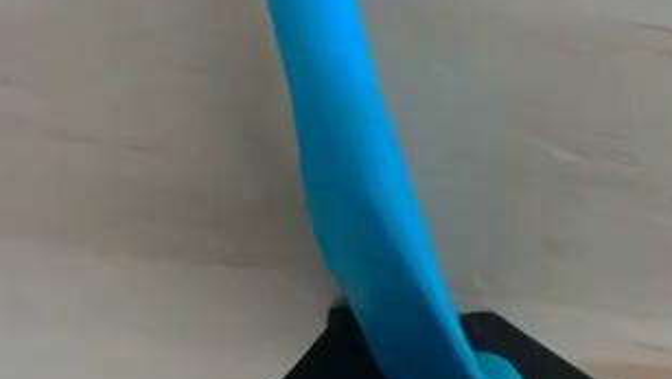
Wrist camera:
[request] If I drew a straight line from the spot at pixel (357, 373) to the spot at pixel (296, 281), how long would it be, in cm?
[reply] Estimated: 2.7 cm.
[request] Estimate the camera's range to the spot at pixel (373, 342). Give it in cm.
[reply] It's roughly 8.5 cm from the lens.
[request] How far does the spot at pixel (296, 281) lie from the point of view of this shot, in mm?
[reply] Roughly 103 mm.
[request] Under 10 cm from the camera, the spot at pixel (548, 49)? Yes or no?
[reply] yes
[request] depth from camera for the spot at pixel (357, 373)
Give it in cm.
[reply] 7.8 cm from the camera.
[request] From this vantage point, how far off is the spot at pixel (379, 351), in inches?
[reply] 3.4 in or so.
